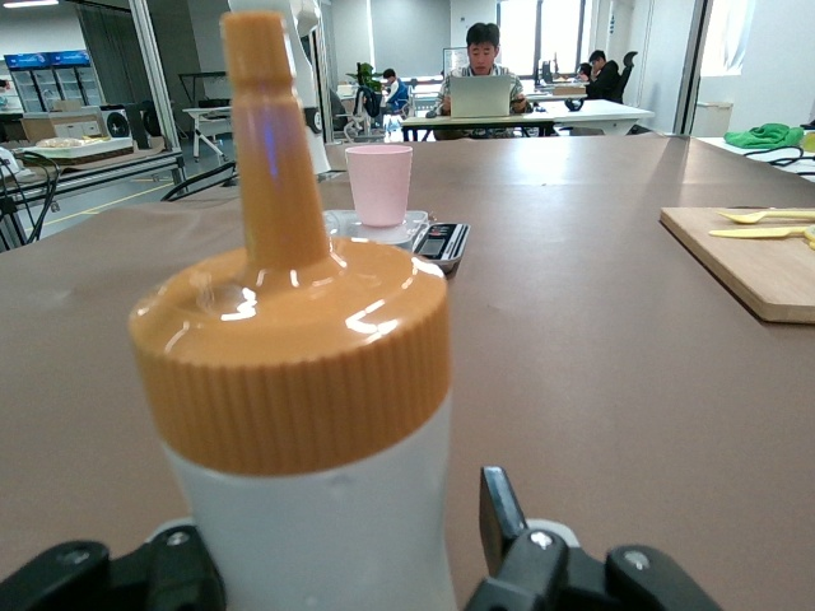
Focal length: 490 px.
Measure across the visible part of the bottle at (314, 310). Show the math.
Real size ~ 5.5 cm
Endpoints: (131, 314), (445, 308)
Size in pixels = sqrt((445 - 131)**2 + (314 - 308)**2) = 314 px
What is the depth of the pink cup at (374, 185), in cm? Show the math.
Real size ~ 6.2 cm
Endpoints: (352, 185), (408, 185)
Size in pixels = 408 - 352 = 56 px
Depth = focal length * real size / size in pixels = 490 * 6.2 / 56 = 54.2 cm
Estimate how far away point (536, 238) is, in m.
0.625
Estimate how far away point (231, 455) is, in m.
0.078
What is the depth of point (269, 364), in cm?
7.3
